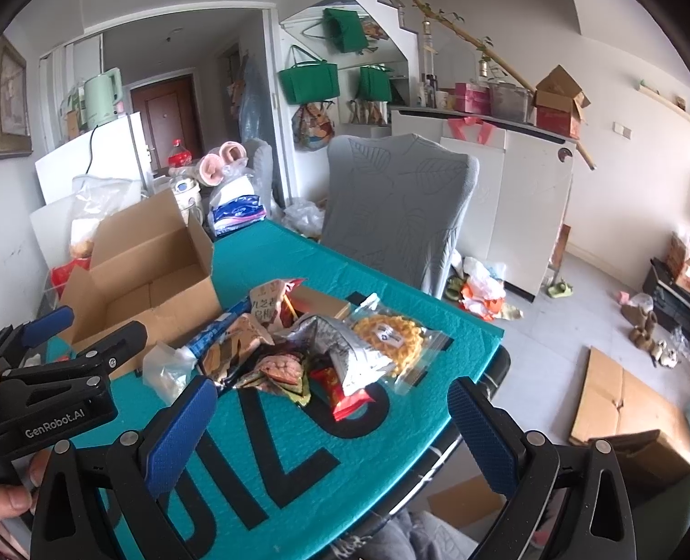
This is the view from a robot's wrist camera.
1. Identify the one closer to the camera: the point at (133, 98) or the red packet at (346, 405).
The red packet at (346, 405).
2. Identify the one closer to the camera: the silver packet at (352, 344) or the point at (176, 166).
The silver packet at (352, 344).
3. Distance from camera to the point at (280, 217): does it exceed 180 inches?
No.
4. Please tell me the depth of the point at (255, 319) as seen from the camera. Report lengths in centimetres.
33.5 centimetres.
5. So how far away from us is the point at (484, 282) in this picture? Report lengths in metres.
1.469 metres.
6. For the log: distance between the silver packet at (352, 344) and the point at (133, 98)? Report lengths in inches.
167.9 inches.
